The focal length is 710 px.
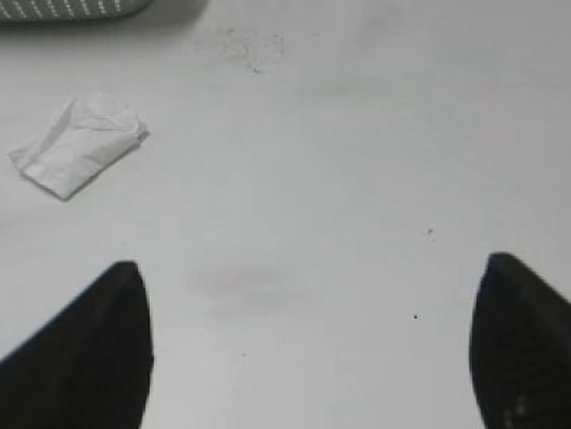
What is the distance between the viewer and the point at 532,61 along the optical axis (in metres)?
0.456

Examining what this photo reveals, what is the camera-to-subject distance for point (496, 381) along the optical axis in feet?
0.360

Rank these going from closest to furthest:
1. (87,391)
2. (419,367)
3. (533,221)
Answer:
(87,391)
(419,367)
(533,221)

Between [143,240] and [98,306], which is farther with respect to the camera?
[143,240]

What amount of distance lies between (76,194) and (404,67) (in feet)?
0.714

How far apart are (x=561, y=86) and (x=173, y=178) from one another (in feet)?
0.816

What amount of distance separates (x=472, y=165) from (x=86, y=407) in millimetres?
348

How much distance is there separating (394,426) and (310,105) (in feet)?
0.665

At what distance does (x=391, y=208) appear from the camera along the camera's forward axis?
394 mm

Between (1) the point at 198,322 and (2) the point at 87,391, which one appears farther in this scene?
(1) the point at 198,322

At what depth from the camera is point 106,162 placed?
418mm

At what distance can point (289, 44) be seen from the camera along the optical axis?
1.554ft

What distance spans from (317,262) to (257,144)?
0.089 meters

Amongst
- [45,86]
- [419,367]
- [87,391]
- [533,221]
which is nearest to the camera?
[87,391]

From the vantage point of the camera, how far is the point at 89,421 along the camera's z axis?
94mm

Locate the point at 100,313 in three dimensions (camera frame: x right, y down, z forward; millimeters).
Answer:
(-25, 13, 100)

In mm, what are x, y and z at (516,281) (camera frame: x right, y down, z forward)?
(35, 10, 106)

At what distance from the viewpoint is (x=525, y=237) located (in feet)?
1.247

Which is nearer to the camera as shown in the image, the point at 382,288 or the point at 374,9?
the point at 382,288

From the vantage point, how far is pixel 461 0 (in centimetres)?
49.4

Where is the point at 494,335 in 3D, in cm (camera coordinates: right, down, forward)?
(3.2, 1.8, 10.9)

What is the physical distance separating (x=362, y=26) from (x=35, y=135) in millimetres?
222

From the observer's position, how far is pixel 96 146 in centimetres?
41.4
